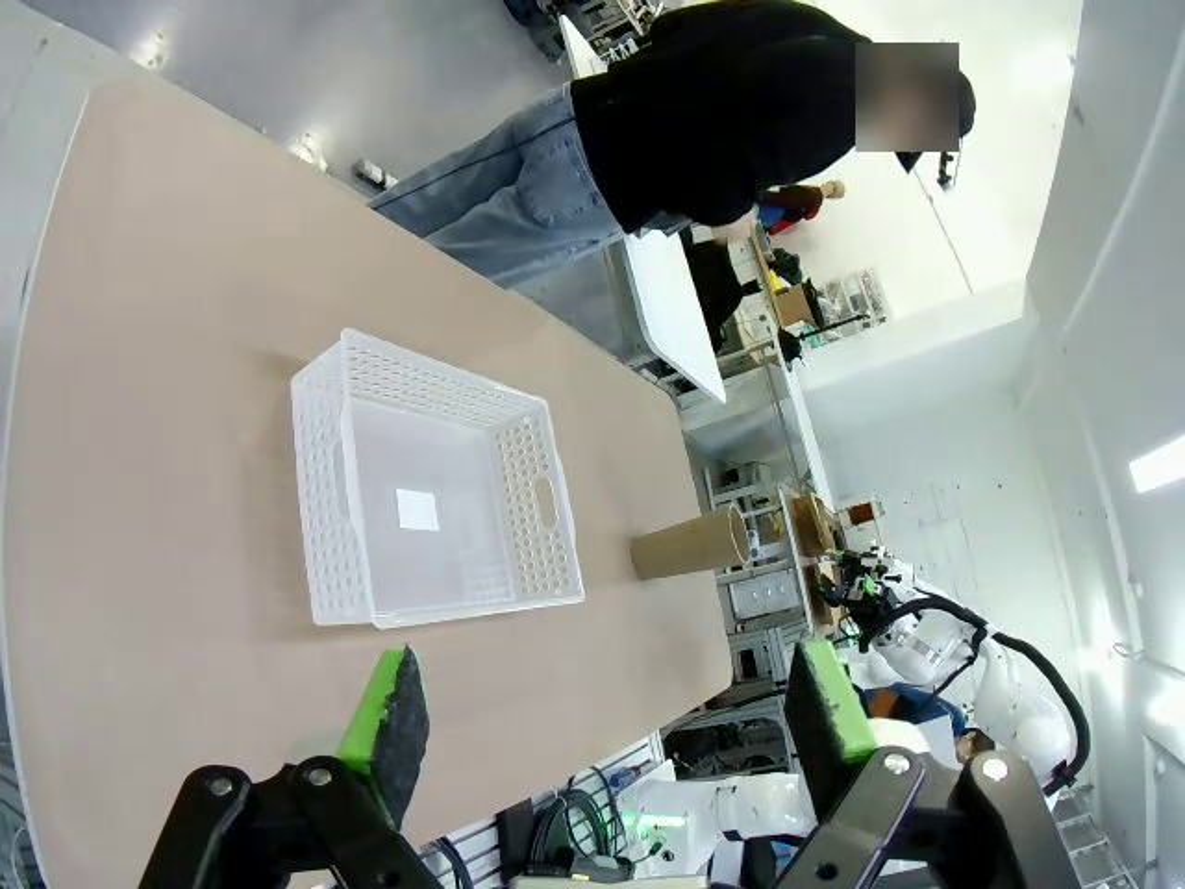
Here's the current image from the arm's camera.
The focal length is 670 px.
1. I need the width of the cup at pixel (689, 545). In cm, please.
7.3 cm
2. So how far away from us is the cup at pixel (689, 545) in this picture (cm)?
93.8 cm
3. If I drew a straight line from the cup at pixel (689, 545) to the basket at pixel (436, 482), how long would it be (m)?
0.441 m
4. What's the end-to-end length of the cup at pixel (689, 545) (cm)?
17.1 cm
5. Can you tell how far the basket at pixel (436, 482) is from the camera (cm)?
61.7 cm
